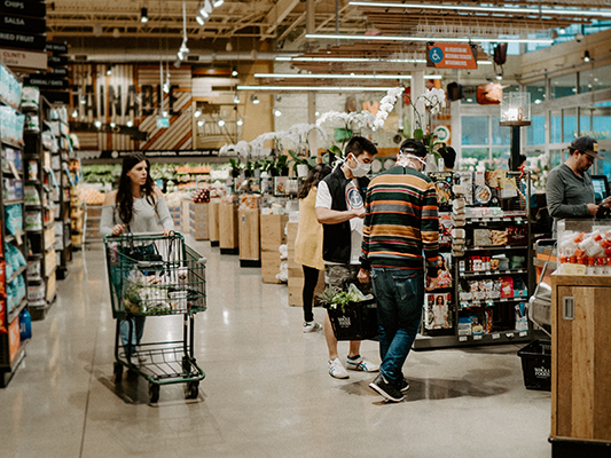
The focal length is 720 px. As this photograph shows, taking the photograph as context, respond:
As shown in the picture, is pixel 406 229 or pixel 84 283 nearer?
pixel 406 229

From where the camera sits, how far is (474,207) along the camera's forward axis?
19.4 feet

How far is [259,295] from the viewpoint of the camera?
9.08 m

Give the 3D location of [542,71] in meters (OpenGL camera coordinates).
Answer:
(6.91, 4.59, -20.81)

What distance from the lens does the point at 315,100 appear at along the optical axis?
77.9ft

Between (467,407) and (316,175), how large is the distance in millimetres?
2913

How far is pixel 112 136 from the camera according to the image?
24782 millimetres

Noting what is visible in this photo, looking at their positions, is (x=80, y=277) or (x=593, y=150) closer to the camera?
(x=593, y=150)

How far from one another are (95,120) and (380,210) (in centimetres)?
2110

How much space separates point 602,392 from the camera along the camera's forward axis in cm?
351

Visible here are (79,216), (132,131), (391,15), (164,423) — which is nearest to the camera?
(164,423)

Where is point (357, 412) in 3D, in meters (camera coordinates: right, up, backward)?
(0.32, -1.14, -4.45)

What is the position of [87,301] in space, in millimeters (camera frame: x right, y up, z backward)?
(-2682, -897, -8902)

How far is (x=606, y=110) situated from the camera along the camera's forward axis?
18.0 metres

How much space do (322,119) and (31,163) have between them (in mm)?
3661

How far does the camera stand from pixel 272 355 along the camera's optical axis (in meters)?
5.97

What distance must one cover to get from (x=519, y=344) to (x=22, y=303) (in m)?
4.27

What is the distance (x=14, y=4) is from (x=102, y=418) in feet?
16.2

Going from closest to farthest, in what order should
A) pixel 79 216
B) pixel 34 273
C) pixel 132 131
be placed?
pixel 34 273, pixel 79 216, pixel 132 131

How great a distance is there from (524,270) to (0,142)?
429 cm

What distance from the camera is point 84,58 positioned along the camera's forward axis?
2082 centimetres

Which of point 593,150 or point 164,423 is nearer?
point 164,423

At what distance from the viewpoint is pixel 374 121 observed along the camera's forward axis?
26.4 ft
